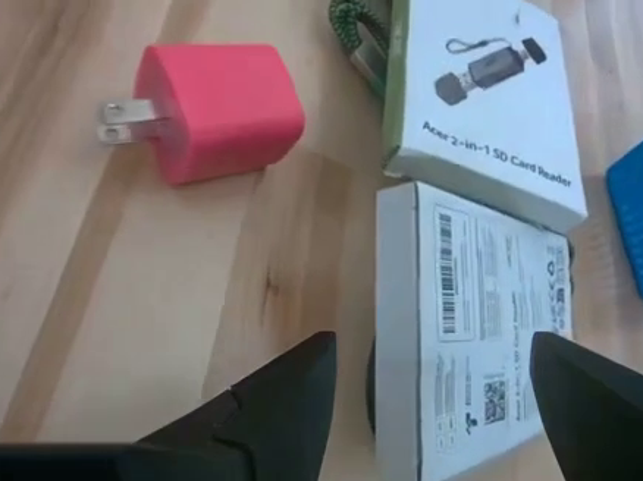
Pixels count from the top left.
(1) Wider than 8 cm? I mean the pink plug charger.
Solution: Nope.
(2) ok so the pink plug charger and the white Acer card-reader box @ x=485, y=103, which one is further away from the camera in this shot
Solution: The white Acer card-reader box.
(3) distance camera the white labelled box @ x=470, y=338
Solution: 14.8 cm.
